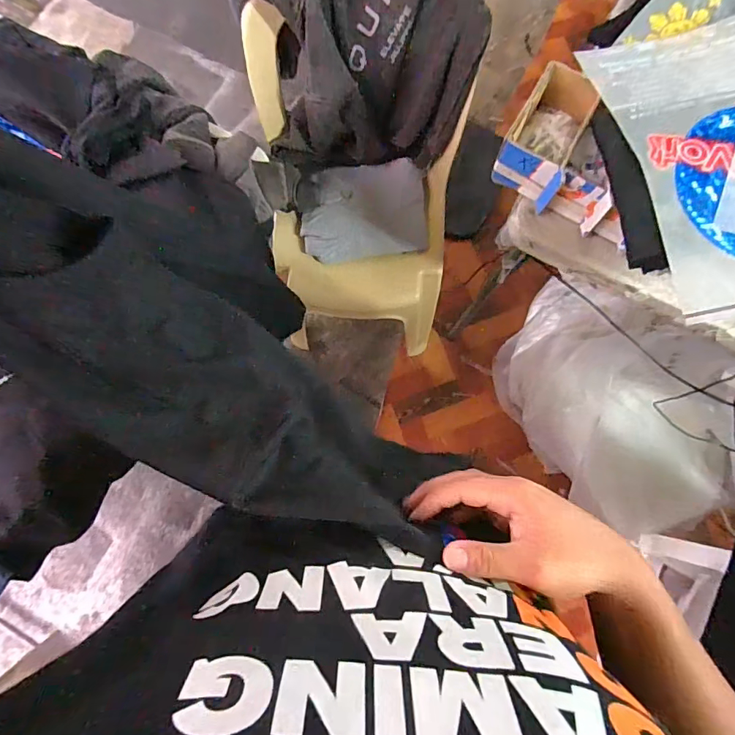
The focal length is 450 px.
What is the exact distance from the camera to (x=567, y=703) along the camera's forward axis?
196 millimetres

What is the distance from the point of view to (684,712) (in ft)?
0.912

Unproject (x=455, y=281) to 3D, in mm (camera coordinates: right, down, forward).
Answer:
(269, -264, 1390)

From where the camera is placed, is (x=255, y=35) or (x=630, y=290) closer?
(x=630, y=290)

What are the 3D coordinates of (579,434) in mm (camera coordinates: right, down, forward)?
(443, 139, 946)

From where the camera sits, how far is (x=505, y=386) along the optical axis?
1264mm

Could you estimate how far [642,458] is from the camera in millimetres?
1005

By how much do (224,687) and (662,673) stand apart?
27.4 centimetres

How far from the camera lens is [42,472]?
22.81 inches

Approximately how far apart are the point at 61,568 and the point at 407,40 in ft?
5.073

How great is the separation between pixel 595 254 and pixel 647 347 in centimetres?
41.4

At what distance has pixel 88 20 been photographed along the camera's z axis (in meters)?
1.643

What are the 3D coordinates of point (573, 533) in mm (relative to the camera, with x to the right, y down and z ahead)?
(139, 112, 305)

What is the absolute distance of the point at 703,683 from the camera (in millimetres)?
287

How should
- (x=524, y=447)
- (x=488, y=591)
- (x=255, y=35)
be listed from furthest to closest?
(x=524, y=447), (x=255, y=35), (x=488, y=591)

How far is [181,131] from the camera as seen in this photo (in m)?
0.654

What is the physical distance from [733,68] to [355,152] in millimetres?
613

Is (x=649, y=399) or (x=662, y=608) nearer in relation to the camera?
(x=662, y=608)

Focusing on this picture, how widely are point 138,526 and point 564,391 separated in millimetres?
1215

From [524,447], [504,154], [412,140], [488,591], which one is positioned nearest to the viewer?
[488,591]

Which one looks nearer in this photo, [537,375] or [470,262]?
[537,375]

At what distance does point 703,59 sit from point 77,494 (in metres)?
1.041

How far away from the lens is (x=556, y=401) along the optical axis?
1091mm
